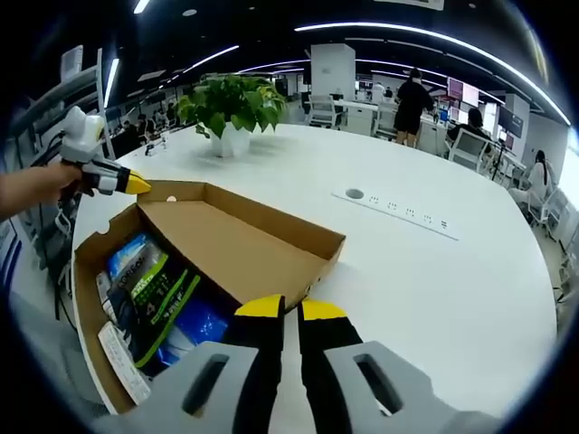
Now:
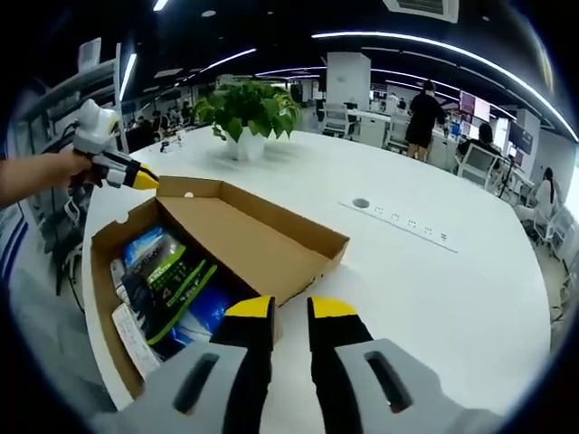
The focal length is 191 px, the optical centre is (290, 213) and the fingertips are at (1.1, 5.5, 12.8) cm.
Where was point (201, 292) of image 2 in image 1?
[184, 307]
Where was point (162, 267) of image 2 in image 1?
[145, 279]
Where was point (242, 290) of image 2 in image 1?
[228, 302]
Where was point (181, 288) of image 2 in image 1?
[164, 304]
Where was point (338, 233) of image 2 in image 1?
[333, 232]
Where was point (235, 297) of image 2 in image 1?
[222, 309]
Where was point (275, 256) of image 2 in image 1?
[264, 261]
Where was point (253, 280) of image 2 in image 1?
[239, 290]
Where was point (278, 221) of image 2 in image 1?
[266, 221]
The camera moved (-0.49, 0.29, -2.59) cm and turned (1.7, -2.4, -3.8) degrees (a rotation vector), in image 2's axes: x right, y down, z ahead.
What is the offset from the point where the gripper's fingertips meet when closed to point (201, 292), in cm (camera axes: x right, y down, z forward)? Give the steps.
Match in image 1: (184, 307)
Lens distortion: too large to triangulate
Estimated depth ≈ 16.3 cm
Right of the camera ≈ -8.8 cm
Down from the camera ≈ 7.8 cm
From the fingertips = (right, down, depth) - fingertips = (-8.8, 7.8, 16.3) - (1.1, 5.5, 12.8) = (-9.9, 2.3, 3.5) cm
Between the fingers? no
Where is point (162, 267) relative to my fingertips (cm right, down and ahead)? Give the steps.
Match in image 1: (145, 279)
Lens distortion: too large to triangulate
Estimated depth ≈ 20.2 cm
Right of the camera ≈ -16.7 cm
Down from the camera ≈ 7.0 cm
From the fingertips = (right, down, depth) - fingertips = (-16.7, 7.0, 20.2) - (1.1, 5.5, 12.8) = (-17.8, 1.5, 7.4) cm
Between the fingers? no
